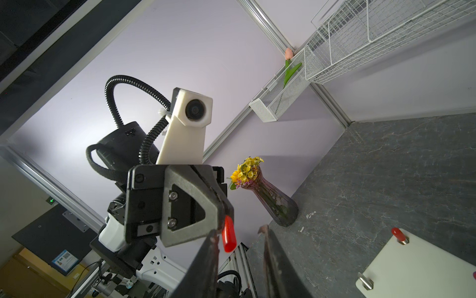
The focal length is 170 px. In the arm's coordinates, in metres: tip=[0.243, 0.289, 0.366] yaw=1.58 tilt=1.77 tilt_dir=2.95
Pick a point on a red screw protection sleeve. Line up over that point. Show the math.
Red screw protection sleeve: at (228, 233)
Where the gripper would land: below the picture
Error right in the picture ≈ -0.006 m
Error up in the picture ≈ 0.007 m
Picture right, in the arm's axes = (cos(yaw), sin(yaw)) = (cos(1.58), sin(1.58)) = (-0.009, 1.000)
Picture up, in the arm's axes = (-sin(yaw), cos(yaw)) = (-1.000, -0.009)
Move = error right × picture right + error up × picture up = -0.006 × (-0.009, 1.000) + 0.007 × (-1.000, -0.009) = (-0.007, -0.006) m
Target = tip + move = (0.243, 0.289) + (-0.007, -0.006) = (0.236, 0.283) m
Distance to move = √((-0.007)² + (-0.006)²) = 0.009 m
Lined up before moving (within 0.02 m)? 0.009 < 0.02, so yes
